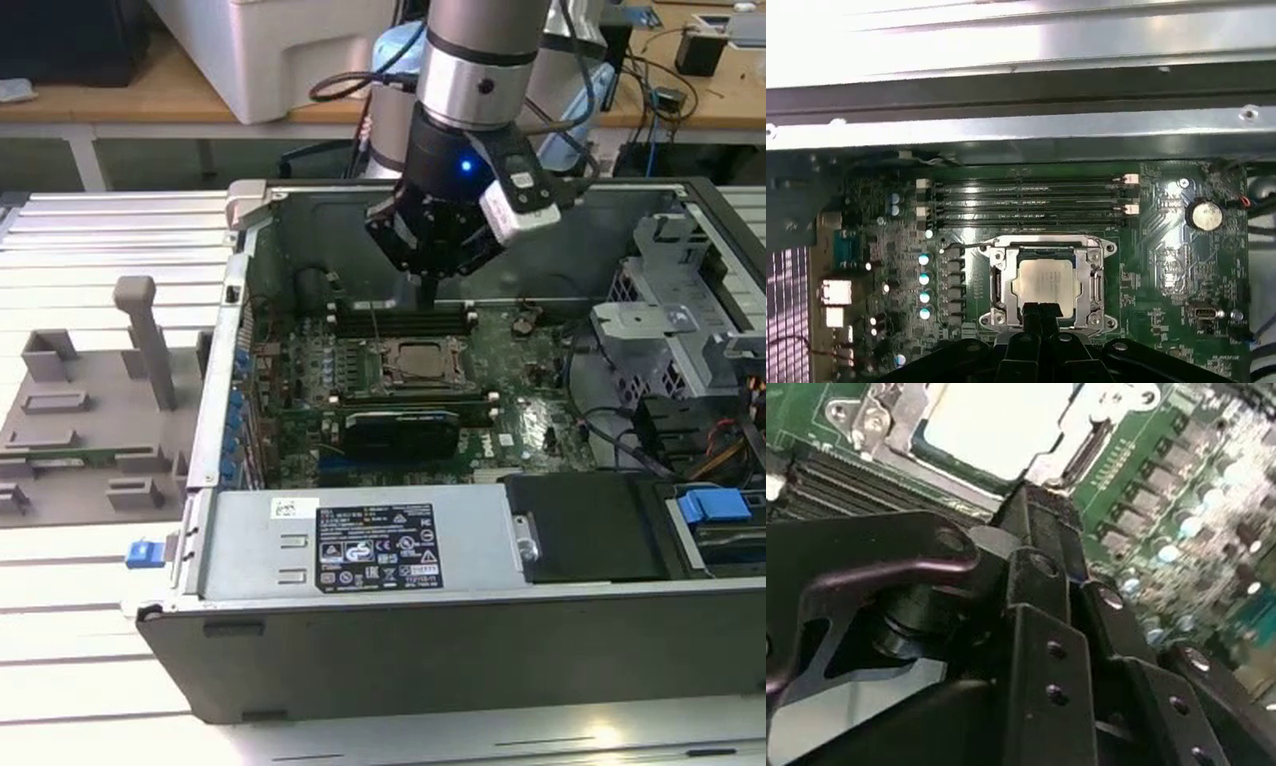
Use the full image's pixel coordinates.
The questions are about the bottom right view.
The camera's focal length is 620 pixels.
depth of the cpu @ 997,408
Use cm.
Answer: The cpu @ 997,408 lies at roughly 21.1 centimeters from the camera.
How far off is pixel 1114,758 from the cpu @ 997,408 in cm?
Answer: Going straight from the cpu @ 997,408 to pixel 1114,758 covers 14.8 centimeters.
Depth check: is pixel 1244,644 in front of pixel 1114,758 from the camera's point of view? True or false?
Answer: False
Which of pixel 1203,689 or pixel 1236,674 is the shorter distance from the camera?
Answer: Between pixel 1203,689 and pixel 1236,674, the one that comes first in depth is pixel 1203,689.
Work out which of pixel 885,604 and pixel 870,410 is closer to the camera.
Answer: Of the two, pixel 885,604 and pixel 870,410, the one nearest the camera is pixel 885,604.
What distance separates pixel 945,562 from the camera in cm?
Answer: The camera sees pixel 945,562 at a depth of 10.8 centimeters.
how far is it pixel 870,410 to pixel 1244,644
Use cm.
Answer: Measured point to point, pixel 870,410 and pixel 1244,644 are 19.8 centimeters apart.
